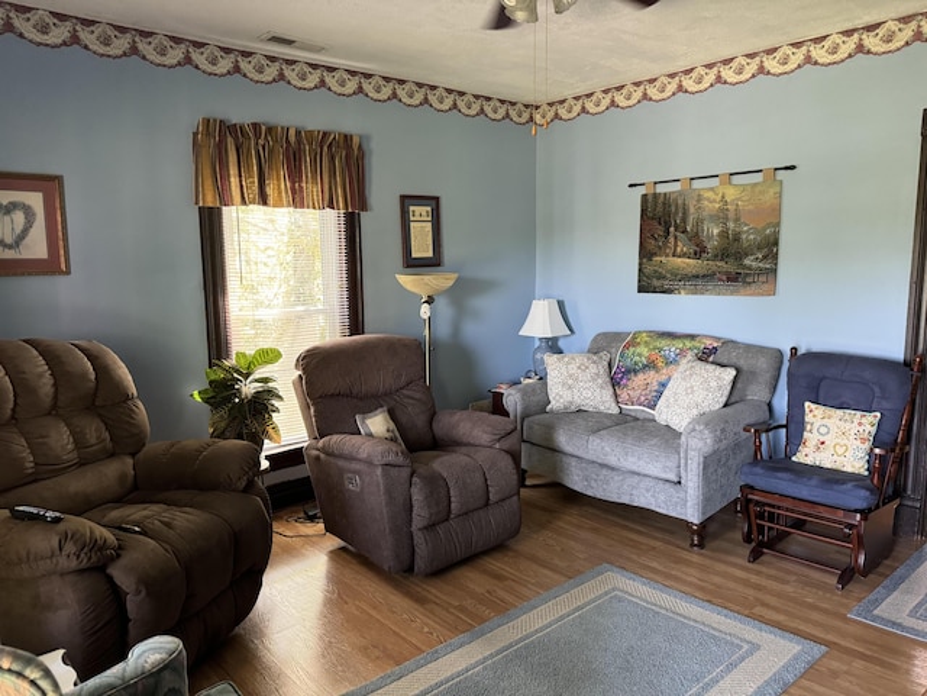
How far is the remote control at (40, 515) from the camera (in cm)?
214.3
